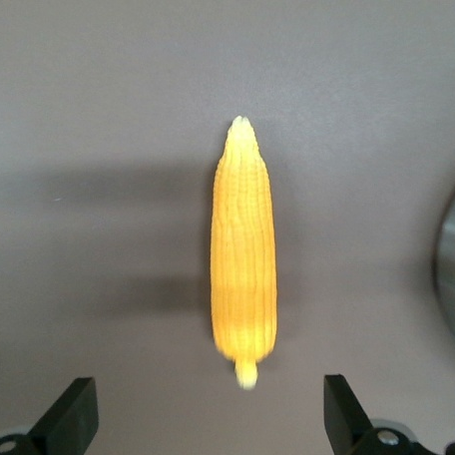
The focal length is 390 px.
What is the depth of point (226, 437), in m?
0.35
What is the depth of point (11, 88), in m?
0.28
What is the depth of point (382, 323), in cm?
32.7
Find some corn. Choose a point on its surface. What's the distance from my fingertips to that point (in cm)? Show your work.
Where the fingertips would meet: pixel (211, 381), depth ≈ 16.4 cm
Corn: pixel (241, 241), depth ≈ 26.7 cm
Ahead = object depth − fingertip depth = 26.7 − 16.4 = 10.3 cm
Right of the fingertips ≈ 1.4 cm
Down from the fingertips ≈ -5.9 cm
Distance = √(ahead² + right² + down²) = √(10.3² + 1.4² + (-5.9)²) = 12.0 cm
